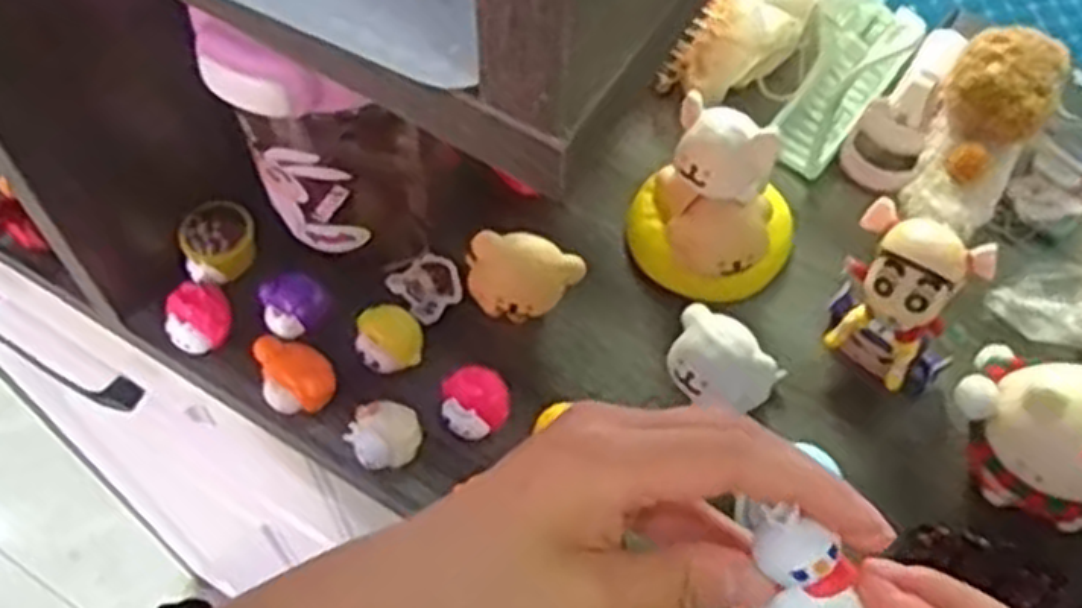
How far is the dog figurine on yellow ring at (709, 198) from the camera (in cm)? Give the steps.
Endpoints: (752, 118), (671, 292)
Real size ≈ 8.5 cm
Size in the image = √((752 - 671)² + (292 - 118)²) = 192 px
Focal length ≈ 1060 px
Distance = focal length × real size / size in the image = 1060 × 8.5 / 192 = 46.9 cm
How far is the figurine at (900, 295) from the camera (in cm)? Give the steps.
Endpoints: (946, 223), (879, 380)
Real size ≈ 7.1 cm
Size in the image = √((946 - 879)² + (380 - 223)²) = 171 px
Distance = focal length × real size / size in the image = 1060 × 7.1 / 171 = 44.0 cm
